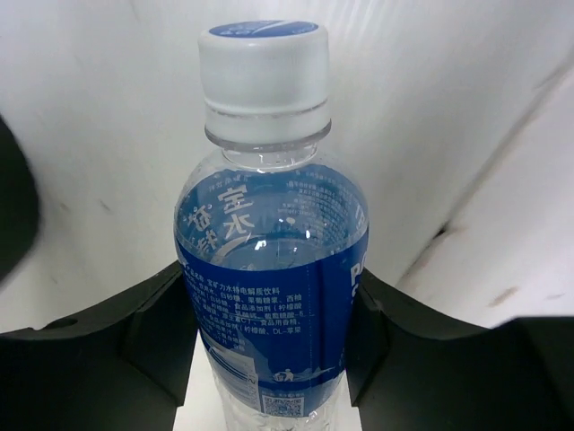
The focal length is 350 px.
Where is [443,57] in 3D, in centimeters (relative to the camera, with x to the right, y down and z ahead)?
(6.5, -6.9, 14.7)

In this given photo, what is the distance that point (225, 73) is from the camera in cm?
8.0

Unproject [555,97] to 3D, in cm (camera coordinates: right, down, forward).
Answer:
(11.4, -5.3, 14.9)

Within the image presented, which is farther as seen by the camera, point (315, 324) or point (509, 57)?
point (509, 57)

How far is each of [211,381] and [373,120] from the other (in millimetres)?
248

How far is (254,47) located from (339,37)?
0.088m

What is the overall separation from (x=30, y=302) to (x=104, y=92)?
19.2 cm

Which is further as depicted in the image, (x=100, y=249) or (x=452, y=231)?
(x=100, y=249)

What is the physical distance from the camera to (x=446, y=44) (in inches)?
5.68

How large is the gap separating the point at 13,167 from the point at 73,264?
0.080m

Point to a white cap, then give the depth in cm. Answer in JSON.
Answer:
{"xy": [265, 81], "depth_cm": 7.9}

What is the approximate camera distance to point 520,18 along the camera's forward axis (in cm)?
13.6

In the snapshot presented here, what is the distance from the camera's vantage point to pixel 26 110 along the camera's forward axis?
18.3cm

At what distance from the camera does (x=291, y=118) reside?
8.5 centimetres

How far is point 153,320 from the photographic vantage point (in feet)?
0.261

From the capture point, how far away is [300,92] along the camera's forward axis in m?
0.082

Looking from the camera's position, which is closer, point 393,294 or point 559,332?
point 559,332

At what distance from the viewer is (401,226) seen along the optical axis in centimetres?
19.3
